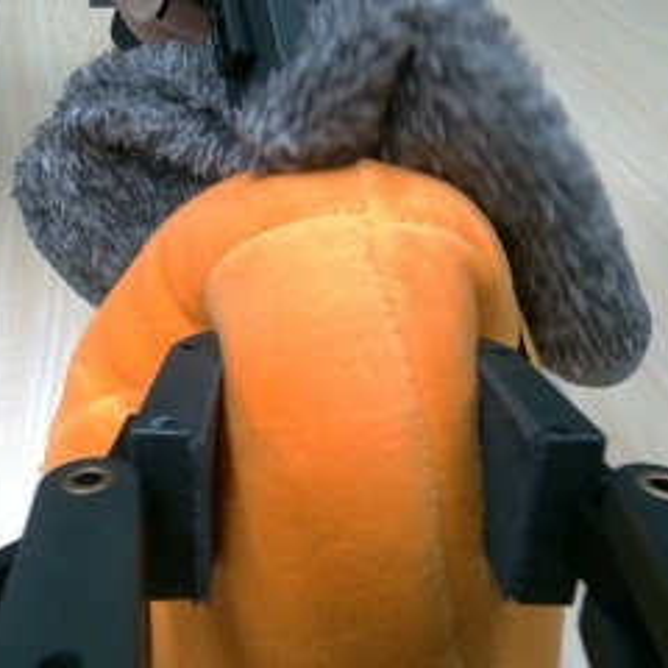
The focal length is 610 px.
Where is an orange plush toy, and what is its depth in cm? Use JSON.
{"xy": [363, 221], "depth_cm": 10.0}
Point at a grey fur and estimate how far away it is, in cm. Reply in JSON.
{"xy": [410, 90], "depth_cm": 10.2}
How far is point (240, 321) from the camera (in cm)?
8.4
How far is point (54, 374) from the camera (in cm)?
22.8
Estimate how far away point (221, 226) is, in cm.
11.0
